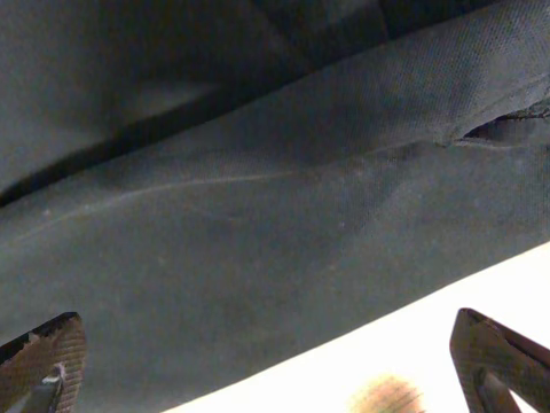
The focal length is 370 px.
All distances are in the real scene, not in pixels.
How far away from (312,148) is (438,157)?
2.04 inches

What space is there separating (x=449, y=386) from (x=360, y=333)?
0.187ft

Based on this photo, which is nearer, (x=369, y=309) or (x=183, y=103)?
(x=183, y=103)

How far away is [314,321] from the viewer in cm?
17.9

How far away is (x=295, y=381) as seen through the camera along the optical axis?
191mm

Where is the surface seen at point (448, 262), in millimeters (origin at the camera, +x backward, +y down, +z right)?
(-166, 25, 77)

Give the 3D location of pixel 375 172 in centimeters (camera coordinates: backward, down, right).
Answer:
(-15.4, -1.4, 4.1)

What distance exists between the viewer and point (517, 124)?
5.70 inches

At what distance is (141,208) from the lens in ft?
0.537

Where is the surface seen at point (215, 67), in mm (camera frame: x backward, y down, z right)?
(-144, -54, -23)

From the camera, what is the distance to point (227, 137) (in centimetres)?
14.9

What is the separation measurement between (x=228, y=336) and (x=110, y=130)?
0.111m

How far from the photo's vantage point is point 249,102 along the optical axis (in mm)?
146

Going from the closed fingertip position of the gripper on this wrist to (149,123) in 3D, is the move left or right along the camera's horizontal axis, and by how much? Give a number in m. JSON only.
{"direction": "left", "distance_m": 0.049}

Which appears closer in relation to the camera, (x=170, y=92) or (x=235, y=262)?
(x=170, y=92)

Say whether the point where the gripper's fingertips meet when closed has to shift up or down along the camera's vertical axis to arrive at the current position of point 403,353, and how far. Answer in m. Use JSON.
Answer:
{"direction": "down", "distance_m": 0.038}

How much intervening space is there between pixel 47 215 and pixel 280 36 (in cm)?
12.8

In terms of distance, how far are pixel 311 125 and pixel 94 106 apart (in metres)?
0.089

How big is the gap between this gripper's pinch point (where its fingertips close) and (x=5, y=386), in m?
0.055

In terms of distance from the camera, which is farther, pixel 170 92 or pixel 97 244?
pixel 97 244

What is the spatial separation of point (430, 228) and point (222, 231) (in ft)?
0.295

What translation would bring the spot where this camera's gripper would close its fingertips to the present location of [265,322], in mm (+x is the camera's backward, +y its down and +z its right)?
(-85, 22, -2)

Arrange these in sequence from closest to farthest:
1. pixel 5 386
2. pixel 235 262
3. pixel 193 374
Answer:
pixel 5 386 < pixel 235 262 < pixel 193 374

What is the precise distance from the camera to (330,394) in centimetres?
19.3

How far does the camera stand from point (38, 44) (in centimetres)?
14.3

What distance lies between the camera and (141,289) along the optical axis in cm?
17.7

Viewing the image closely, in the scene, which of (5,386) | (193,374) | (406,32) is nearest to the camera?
(5,386)
